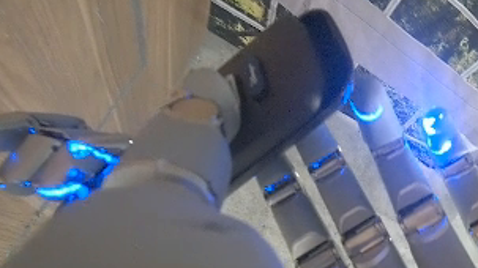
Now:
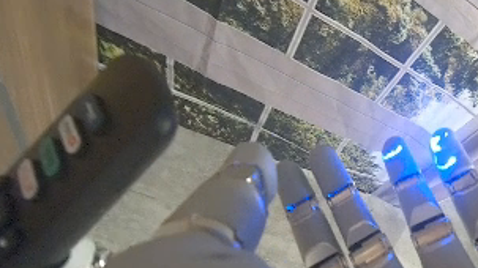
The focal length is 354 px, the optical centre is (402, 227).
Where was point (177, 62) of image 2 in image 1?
[280, 5]
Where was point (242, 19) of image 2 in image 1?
out of view
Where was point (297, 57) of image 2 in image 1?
[393, 17]
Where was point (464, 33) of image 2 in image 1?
out of view
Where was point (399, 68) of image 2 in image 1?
out of view
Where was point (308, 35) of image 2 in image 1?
out of view
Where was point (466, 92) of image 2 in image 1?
out of view
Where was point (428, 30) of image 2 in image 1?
out of view
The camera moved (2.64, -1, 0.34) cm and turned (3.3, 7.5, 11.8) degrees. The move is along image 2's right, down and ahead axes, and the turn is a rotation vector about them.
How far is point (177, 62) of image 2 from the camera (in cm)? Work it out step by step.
Match in image 1: (280, 5)
Lens distortion: small, but non-square pixels can throw off triangulation
Depth by eye ≈ 72.6 cm
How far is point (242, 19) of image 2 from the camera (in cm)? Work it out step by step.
Match in image 1: out of view, so can't triangulate
Depth by eye ≈ 63.0 cm
